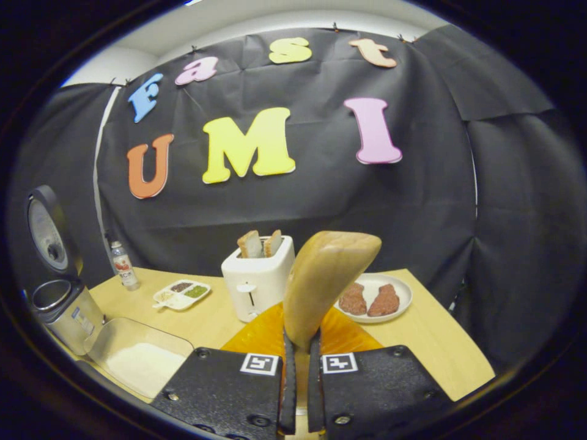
Input: Okay, the white toaster located at column 258, row 278 versus the small divided dish located at column 183, row 293: which one's closer to the camera?
Output: The white toaster, it seems.
Input: How far into the scene is the spoon located at column 326, row 282, counting from the camera in mm?
Output: Depth: 74 mm.
Input: the depth at the plate located at column 403, row 286 in mm?
Output: Close to 408 mm.
